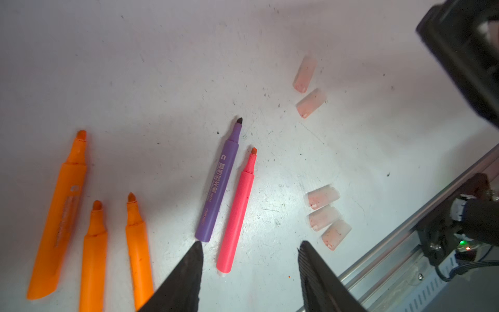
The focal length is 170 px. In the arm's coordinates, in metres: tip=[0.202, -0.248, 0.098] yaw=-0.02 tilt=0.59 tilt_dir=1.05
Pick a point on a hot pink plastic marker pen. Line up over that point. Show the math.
Hot pink plastic marker pen: at (231, 237)
Where the gripper would land: (222, 209)
Offset right in the image ≈ 0.007 m
Offset up in the image ≈ -0.024 m
Image right, in the arm's axes = (cos(yaw), sin(yaw)) = (cos(-0.02), sin(-0.02)) = (1.000, -0.020)
Image up, in the arm's axes = (-sin(yaw), cos(yaw)) = (0.020, 1.000)
Move = offset right · image right + offset up · image up = 0.007 · (1.000, -0.020) + (-0.024) · (0.020, 1.000) = (0.007, -0.024) m
Goal = tip + move = (0.202, -0.248) + (0.007, -0.024) = (0.209, -0.272) m
Length of the move = √(0.007² + (-0.024)²) = 0.025 m
Lined up to begin with (within 0.02 m)? 0.025 ≥ 0.02, so no
